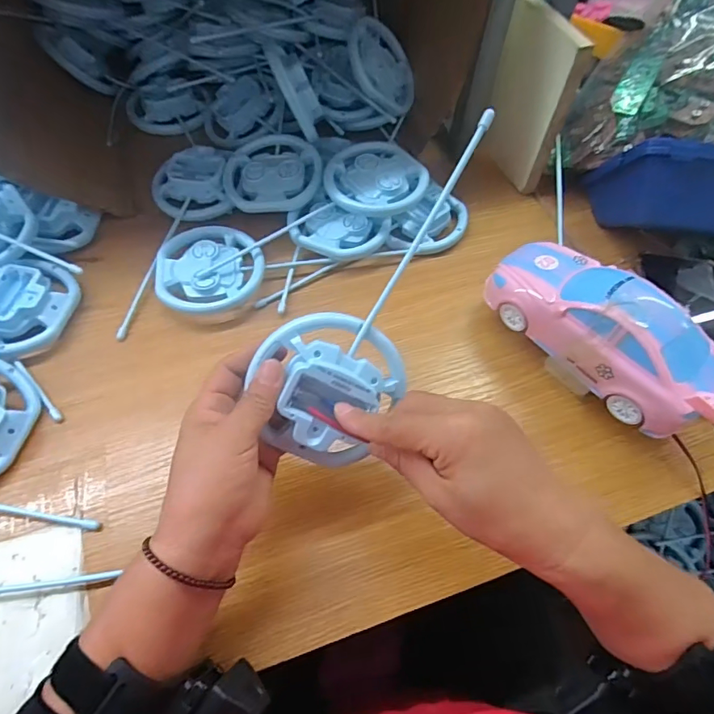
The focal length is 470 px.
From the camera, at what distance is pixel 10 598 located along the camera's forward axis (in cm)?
31.6

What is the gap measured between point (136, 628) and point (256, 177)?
1.384 feet

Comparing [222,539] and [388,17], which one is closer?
[222,539]

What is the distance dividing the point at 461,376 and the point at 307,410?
18.9 cm

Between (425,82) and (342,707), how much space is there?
2.369ft

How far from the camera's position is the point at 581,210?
557 mm

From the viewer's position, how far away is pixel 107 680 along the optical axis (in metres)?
0.23

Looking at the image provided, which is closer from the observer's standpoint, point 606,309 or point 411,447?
point 411,447

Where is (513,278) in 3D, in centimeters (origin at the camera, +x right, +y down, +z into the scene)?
(13.7, -6.9, 41.6)

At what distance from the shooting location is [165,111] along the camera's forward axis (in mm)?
593

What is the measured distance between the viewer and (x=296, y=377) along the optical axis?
291mm

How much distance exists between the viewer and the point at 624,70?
49.4cm

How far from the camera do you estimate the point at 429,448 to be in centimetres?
25.7

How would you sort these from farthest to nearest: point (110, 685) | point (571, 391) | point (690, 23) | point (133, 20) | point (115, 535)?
1. point (133, 20)
2. point (690, 23)
3. point (571, 391)
4. point (115, 535)
5. point (110, 685)

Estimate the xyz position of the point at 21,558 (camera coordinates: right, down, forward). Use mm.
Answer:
(-234, 141, 331)

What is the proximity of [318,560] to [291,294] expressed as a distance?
0.25 m

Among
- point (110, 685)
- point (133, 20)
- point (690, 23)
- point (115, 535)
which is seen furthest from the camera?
point (133, 20)

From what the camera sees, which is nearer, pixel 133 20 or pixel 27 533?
pixel 27 533

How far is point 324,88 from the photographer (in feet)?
1.84

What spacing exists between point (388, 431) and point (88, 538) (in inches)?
9.48

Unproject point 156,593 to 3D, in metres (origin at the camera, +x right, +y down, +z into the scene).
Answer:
(-0.103, 0.122, 0.245)

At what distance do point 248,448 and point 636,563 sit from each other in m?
0.22

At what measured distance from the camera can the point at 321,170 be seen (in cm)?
50.7
